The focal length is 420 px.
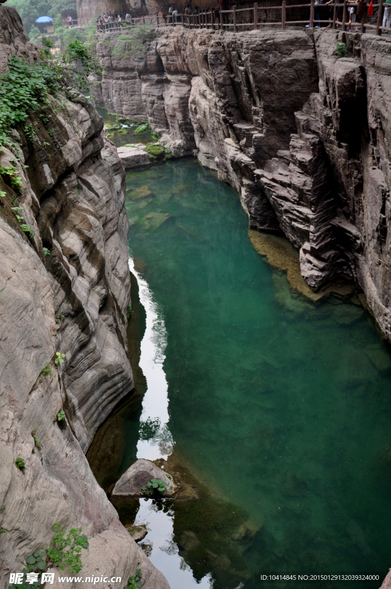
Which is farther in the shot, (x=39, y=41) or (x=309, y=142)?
(x=39, y=41)

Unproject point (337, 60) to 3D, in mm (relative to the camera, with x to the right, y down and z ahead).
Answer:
(3425, -5663, 10141)

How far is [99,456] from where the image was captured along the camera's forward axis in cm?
813

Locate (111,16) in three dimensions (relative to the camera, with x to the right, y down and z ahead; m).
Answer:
(-7.25, -24.08, 36.34)

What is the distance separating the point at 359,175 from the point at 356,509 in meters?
7.71

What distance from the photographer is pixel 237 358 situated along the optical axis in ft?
34.8

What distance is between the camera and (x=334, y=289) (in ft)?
40.4

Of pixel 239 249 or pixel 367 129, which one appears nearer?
pixel 367 129

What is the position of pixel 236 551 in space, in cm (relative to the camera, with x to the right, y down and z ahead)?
(65, 411, 672)

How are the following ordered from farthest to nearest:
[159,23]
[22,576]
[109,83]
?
[109,83], [159,23], [22,576]

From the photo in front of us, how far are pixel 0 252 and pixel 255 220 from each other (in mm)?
12295

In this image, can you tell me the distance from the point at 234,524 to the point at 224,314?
621 cm

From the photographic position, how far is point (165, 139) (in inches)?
1085

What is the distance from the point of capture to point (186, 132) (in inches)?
1008

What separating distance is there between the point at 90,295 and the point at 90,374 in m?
1.68

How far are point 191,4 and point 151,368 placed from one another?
22323mm

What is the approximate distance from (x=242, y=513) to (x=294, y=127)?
11.1m

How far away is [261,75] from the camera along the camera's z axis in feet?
43.0

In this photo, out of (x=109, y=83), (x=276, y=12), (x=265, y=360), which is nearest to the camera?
(x=265, y=360)

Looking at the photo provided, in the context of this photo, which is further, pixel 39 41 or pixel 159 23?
pixel 39 41

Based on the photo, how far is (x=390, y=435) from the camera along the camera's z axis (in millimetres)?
8367

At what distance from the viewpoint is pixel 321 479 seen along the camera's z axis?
775 cm

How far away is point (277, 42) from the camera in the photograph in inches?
475
